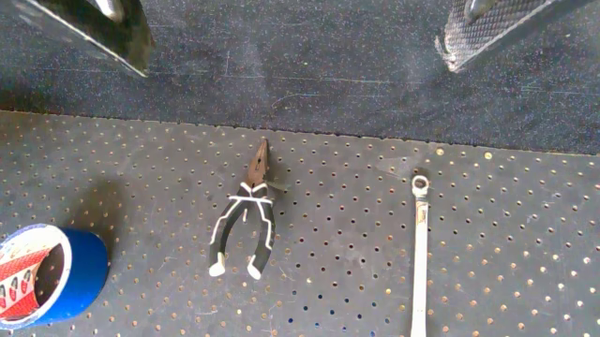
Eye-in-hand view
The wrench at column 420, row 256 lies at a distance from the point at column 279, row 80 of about 0.232 meters.
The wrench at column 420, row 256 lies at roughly 0.306 meters from the camera.
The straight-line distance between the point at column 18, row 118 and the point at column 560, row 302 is 0.673 meters.
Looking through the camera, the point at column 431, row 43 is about 0.257 meters away.
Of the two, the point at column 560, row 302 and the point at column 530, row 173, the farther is the point at column 530, row 173.
